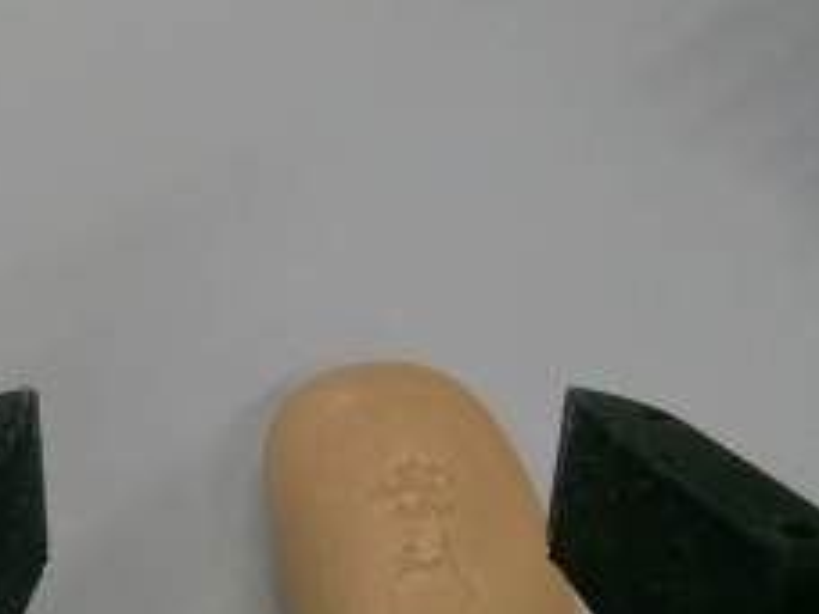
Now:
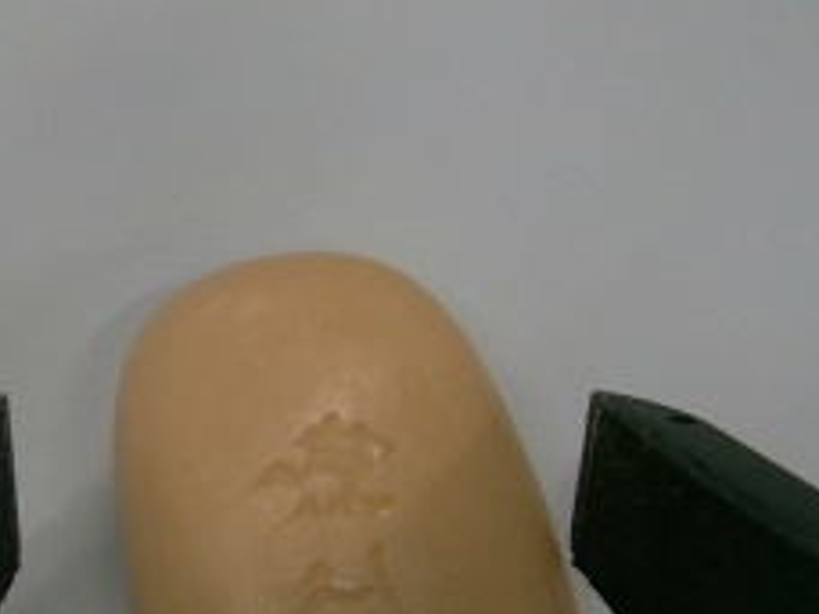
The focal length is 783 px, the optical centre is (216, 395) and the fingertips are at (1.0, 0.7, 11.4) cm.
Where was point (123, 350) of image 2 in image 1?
[267, 420]
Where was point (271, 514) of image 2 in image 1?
[378, 515]
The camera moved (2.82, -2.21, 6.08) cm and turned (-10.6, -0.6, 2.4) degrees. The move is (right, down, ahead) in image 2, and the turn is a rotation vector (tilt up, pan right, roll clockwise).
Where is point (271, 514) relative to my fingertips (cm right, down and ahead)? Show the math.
In image 1: (378, 515)
Lens distortion: small
With the camera's turn undone = (378, 515) rotated by (10.6, 0.6, -2.4) degrees = (387, 362)
Parallax in y = 362 - 514 = -152 px
Pixels from centre = 362 - 395 = -33 px
Depth = (focal length × move down - pixels from centre × move ahead) / parallax = (783 × (-2.21) - (-33) × 6.08) / (-152) = (-1730.43 - (-200.64)) / (-152) = -1529.79 / (-152) = 10.1 cm
Right of the camera = (x - centre x) × depth / focal length = (271 - 216) × 10.1 / 783 = 0.7 cm
Down from the camera = (y - centre y) × depth / focal length = (514 - 395) × 10.1 / 783 = 1.5 cm
Offset = (right, down, depth) - fingertips = (0.7, 1.5, 10.1) - (1.0, 0.7, 11.4) = (-0.3, 0.8, -1.3) cm
Between the fingers? yes
